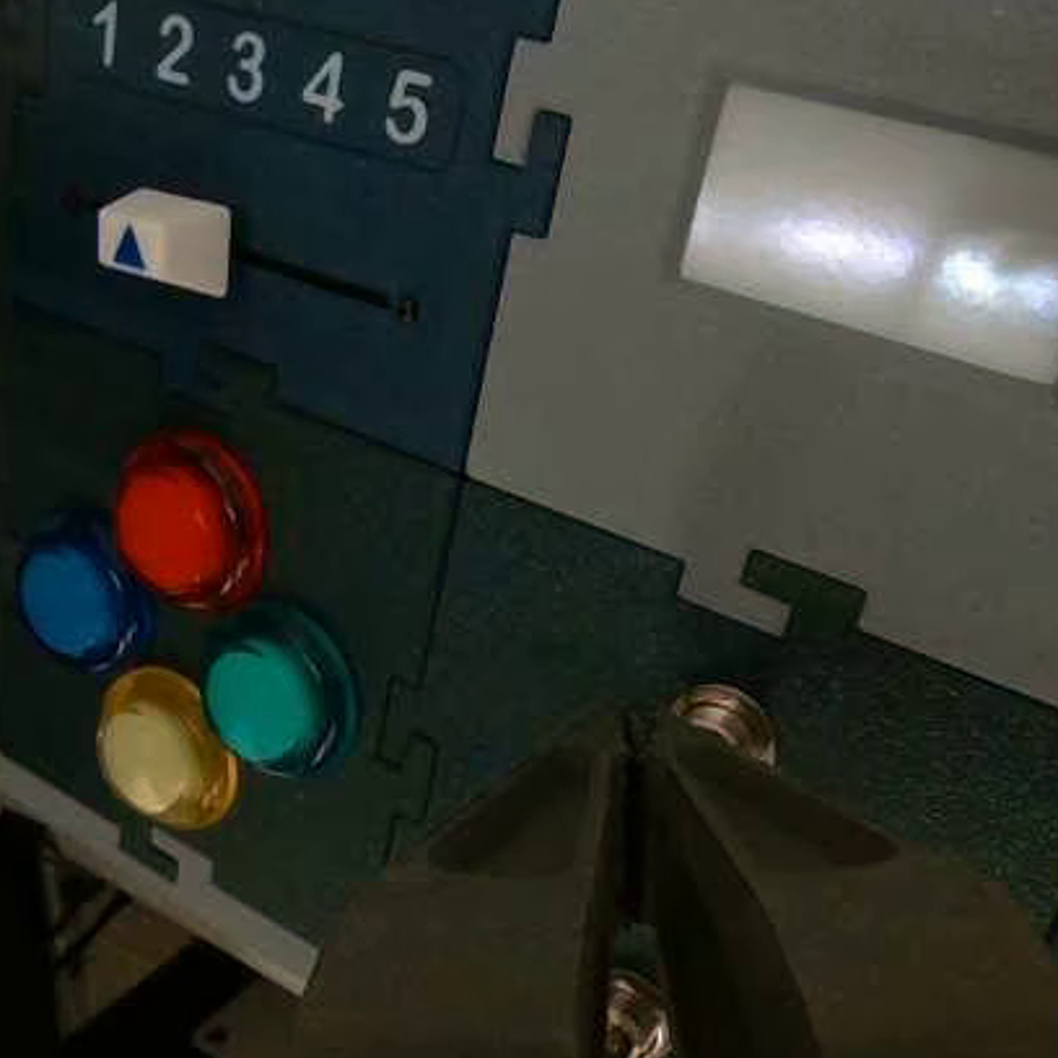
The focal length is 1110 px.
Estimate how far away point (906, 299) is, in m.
0.140
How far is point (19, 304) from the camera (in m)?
0.210
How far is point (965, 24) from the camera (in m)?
0.129
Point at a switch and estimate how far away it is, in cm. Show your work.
Position in the image: (164, 232)
Endpoints: (99, 224), (228, 253)
Apparent size = sqrt((228 - 99)**2 + (253 - 224)**2) = 132 px
Physical size ~ 2.0 cm
Depth = focal length * physical size / apparent size = 1110 * 2.0 / 132 = 16.8 cm
